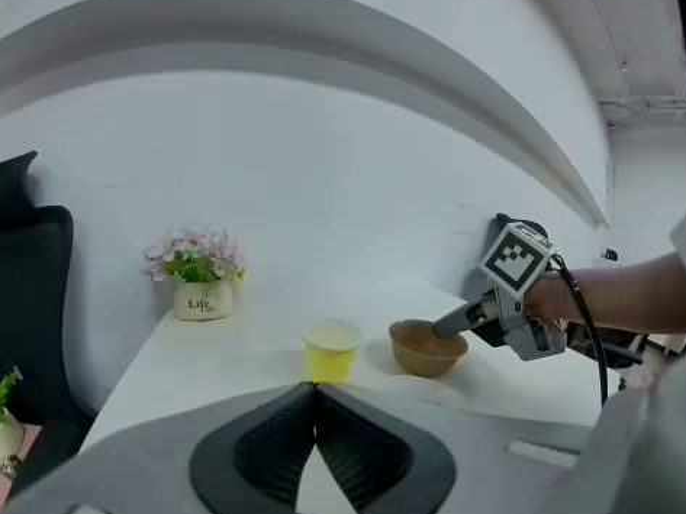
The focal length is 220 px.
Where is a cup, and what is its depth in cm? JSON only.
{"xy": [324, 349], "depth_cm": 22.4}
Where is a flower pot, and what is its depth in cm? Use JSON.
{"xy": [199, 303], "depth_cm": 40.1}
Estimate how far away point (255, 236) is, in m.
0.518
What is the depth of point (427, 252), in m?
0.683
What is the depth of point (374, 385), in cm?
25.6
